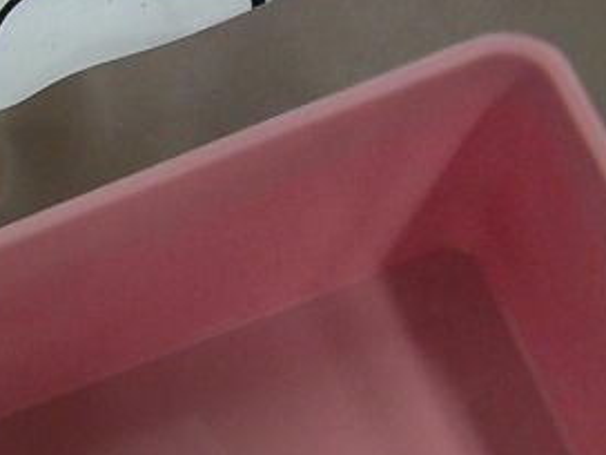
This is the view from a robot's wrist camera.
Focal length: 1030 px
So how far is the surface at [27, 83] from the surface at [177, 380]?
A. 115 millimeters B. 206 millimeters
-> B.
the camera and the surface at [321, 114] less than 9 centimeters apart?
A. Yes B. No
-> B.
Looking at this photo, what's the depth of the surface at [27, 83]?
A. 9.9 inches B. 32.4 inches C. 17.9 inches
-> C.
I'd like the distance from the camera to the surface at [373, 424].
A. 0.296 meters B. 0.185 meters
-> A.
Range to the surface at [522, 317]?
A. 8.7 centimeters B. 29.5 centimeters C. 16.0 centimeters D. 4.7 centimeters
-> B.
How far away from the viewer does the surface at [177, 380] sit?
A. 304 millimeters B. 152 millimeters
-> A.
